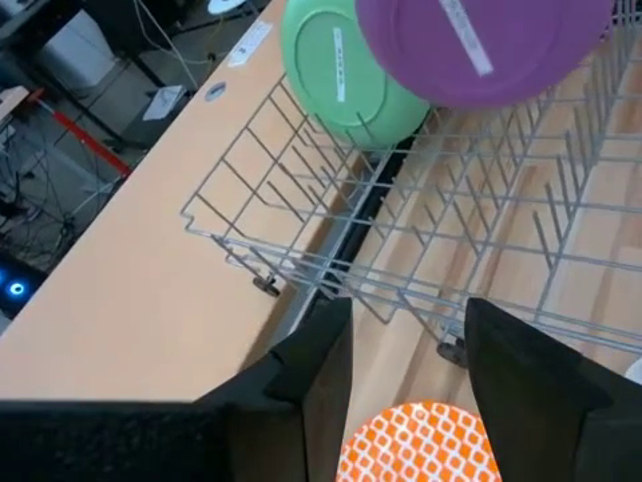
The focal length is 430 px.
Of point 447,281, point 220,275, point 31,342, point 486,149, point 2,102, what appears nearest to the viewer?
point 447,281

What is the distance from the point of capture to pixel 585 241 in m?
0.452

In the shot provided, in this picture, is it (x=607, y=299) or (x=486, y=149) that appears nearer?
(x=607, y=299)

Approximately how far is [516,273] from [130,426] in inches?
19.54

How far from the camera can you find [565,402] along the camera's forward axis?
57mm

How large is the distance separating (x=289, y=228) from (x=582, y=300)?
45.0 cm

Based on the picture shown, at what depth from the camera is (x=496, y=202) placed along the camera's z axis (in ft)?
1.738

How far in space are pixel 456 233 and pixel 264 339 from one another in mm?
305

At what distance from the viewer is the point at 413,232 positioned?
0.581 m

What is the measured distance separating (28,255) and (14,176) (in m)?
0.552

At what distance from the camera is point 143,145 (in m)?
3.015

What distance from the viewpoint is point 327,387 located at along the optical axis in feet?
0.236

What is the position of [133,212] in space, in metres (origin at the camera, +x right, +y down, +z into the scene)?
(-0.442, -0.068, 1.060)

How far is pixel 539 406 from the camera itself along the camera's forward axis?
0.065 m

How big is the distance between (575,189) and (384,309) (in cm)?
26.7

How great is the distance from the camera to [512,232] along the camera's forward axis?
505 millimetres

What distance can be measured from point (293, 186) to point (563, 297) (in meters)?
0.489

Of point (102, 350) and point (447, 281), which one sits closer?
point (447, 281)

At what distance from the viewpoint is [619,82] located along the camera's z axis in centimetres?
53.8

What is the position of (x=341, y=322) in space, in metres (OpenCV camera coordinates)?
(0.004, 0.017, 0.090)

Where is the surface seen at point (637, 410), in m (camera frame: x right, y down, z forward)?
(0.042, 0.022, 0.053)

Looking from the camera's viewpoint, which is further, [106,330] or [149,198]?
[149,198]

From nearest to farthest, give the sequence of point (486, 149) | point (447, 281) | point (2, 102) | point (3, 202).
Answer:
point (447, 281) < point (486, 149) < point (2, 102) < point (3, 202)
